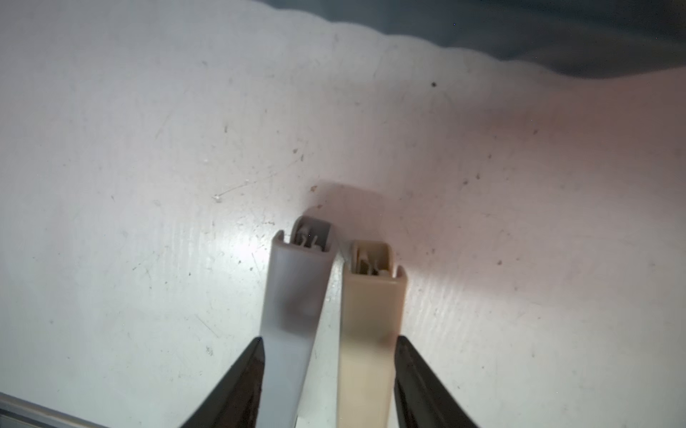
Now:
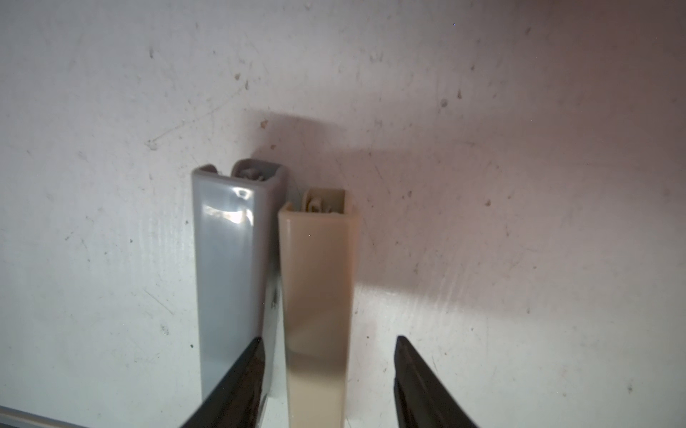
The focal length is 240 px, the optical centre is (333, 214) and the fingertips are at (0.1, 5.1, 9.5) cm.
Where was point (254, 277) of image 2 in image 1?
[311, 321]
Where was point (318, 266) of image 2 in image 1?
[365, 316]
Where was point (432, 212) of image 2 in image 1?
[451, 267]
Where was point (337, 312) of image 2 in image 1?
[376, 354]
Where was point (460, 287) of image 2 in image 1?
[473, 330]
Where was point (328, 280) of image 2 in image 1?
[372, 328]
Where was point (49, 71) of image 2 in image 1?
[140, 136]
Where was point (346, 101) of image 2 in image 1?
[383, 175]
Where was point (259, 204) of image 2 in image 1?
[324, 268]
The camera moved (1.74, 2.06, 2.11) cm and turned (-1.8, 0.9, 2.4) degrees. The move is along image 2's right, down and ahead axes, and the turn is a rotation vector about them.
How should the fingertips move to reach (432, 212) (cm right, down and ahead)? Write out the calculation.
Same point in image 1: (451, 267)
Lens distortion: small, but non-square pixels can throw off triangulation
Depth by eye ≈ 11.0 cm
Right of the camera = (x - centre x) * depth / focal length = (432 - 333) * 11.0 / 240 = 4.5 cm
Down from the camera = (y - centre y) * depth / focal length = (212 - 214) * 11.0 / 240 = -0.1 cm
From the fingertips = (right, down, depth) - fingertips = (4.5, -0.1, 11.0) - (0.1, 5.1, 9.5) = (4.4, -5.2, 1.5) cm
Would the fingertips close on that exact spot? no
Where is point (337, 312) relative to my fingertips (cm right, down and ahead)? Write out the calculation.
Same point in image 1: (376, 354)
Lens distortion: small
Corrected for the turn = (376, 354) rotated by (1.8, -0.9, -2.4) degrees = (377, 342)
Shift in x = 377 - 337 = 40 px
Pixels from centre = 377 - 333 = 44 px
Depth = (focal length * move right - pixels from centre * move ahead) / shift = (240 * 1.74 - 44 * 2.11) / 40 = (417.6 - 92.84) / 40 = 324.76 / 40 = 8.1 cm
Right of the camera ≈ 0.1 cm
Down from the camera ≈ 3.1 cm
From the fingertips = (right, down, depth) - fingertips = (0.1, 3.1, 8.1) - (0.1, 5.1, 9.5) = (0.0, -2.0, -1.4) cm
Would the fingertips close on that exact spot? no
